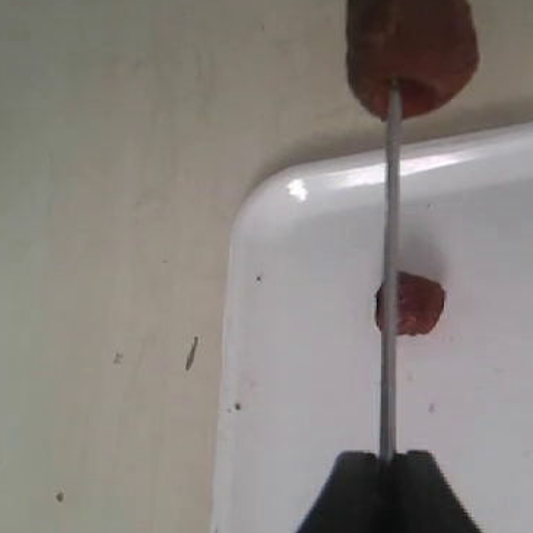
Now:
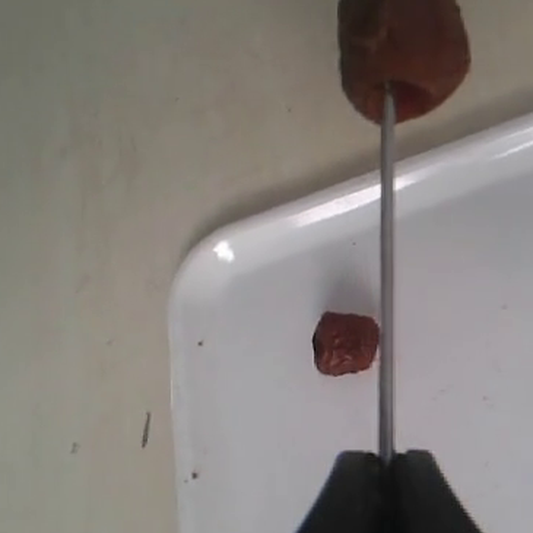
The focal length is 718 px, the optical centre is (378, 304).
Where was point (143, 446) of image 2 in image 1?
[187, 369]
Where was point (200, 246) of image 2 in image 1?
[270, 181]
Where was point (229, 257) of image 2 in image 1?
[301, 197]
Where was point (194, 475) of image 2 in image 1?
[238, 406]
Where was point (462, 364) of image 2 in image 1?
[523, 343]
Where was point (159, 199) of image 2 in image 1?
[233, 127]
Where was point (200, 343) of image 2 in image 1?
[259, 279]
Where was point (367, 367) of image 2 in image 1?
[427, 331]
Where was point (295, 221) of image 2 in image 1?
[369, 173]
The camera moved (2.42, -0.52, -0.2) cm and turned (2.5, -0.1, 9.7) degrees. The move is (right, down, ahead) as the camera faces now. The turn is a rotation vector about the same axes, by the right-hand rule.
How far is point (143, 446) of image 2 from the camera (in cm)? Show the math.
Same point in image 1: (187, 369)
Lens distortion: small
With the camera's turn undone = (187, 369) rotated by (-2.5, 0.1, -9.7) degrees = (204, 432)
Parallax in x = 204 - 143 = 61 px
Pixels from centre = 204 - 378 = -174 px
Depth = (focal length × move right - pixels from centre × move ahead) / parallax = (718 × 2.42 - (-174) × (-0.2)) / 61 = (1737.56 - 34.8) / 61 = 1702.76 / 61 = 27.9 cm
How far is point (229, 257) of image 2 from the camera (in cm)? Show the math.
Same point in image 1: (301, 197)
Lens distortion: small
With the camera's turn undone = (301, 197) rotated by (-2.5, 0.1, -9.7) degrees = (288, 243)
Parallax in x = 288 - 229 = 59 px
Pixels from centre = 288 - 378 = -90 px
Depth = (focal length × move right - pixels from centre × move ahead) / parallax = (718 × 2.42 - (-90) × (-0.2)) / 59 = (1737.56 - 18) / 59 = 1719.56 / 59 = 29.1 cm
